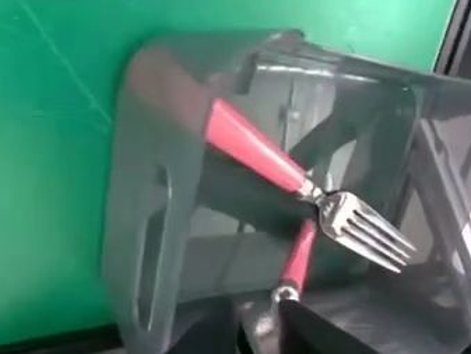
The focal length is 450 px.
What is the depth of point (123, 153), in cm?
16.5
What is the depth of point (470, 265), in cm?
23.7
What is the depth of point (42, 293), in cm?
18.9
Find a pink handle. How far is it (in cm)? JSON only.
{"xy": [231, 135], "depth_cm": 18.5}
